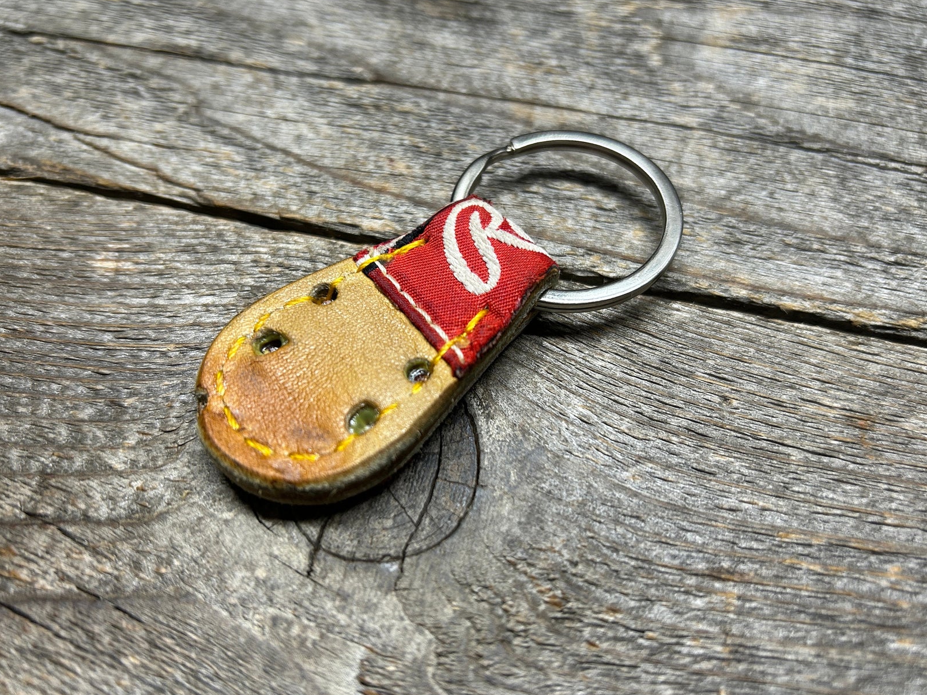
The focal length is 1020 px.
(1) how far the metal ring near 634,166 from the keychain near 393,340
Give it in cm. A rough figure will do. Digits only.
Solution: 5
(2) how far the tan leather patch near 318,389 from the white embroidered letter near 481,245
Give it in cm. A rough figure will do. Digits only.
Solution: 3
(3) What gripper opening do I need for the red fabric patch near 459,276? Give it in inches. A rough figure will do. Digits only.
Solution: 1
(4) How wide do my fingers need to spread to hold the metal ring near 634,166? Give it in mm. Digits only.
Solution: 31
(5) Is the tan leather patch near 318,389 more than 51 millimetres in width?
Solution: No
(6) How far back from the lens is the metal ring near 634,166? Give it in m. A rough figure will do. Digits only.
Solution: 0.16
